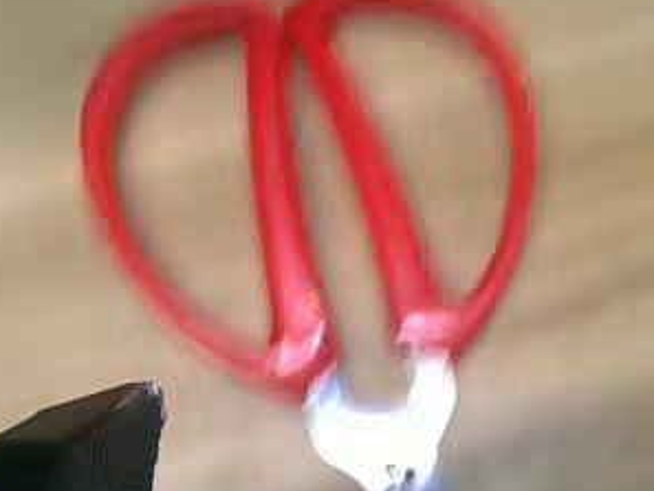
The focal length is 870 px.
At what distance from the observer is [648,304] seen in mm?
176

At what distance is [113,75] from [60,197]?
0.029 meters

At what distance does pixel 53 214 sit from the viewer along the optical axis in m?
0.188

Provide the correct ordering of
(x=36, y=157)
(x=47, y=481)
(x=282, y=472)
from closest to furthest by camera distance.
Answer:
(x=47, y=481)
(x=282, y=472)
(x=36, y=157)

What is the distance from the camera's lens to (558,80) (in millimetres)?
195

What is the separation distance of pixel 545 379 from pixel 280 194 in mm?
66

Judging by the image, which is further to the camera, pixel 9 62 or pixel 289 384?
pixel 9 62

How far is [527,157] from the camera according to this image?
18.5 cm

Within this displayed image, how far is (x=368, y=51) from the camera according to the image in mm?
199

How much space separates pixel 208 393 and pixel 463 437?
2.02 inches

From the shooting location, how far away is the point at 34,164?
192 mm

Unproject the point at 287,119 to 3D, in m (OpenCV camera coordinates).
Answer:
(-0.008, -0.027, 0.192)

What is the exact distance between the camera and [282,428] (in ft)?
0.555

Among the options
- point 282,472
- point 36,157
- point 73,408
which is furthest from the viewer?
point 36,157

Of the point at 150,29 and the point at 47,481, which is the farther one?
the point at 150,29

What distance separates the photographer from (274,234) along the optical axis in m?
0.180

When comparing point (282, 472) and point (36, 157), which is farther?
point (36, 157)

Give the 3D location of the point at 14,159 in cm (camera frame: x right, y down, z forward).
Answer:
(-6.7, -1.8, 19.3)

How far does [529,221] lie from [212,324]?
0.070 m

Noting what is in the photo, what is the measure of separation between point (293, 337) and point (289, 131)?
4.7 centimetres

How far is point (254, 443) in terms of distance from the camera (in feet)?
0.551

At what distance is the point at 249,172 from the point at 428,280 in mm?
45

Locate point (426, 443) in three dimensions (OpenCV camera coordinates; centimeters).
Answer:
(1.9, 3.9, 16.5)
